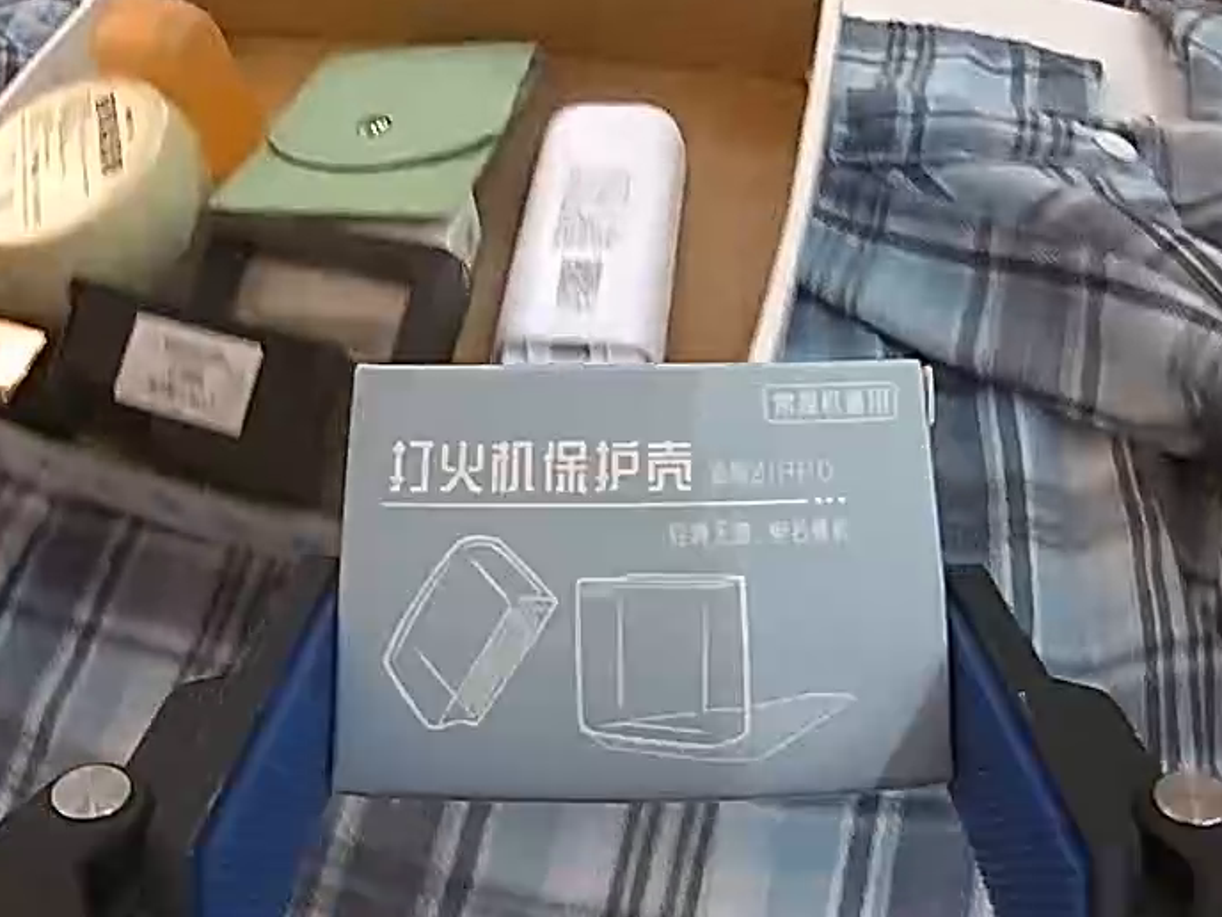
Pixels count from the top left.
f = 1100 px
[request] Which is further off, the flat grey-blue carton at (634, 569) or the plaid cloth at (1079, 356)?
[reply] the plaid cloth
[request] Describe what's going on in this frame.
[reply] A gripper with blue-padded jaws has a small grey-blue carton with Chinese text between its fingers, above plaid fabric and next to an open box of assorted items.
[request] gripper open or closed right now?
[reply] Partly open, around a carton
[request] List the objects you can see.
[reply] A printed carton, a green snap pouch, a white rounded device, a pale round container, dark items with a white label, something orange, an open box, plaid fabric and the gripper jaws.
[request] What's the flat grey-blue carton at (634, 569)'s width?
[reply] 6.2 cm
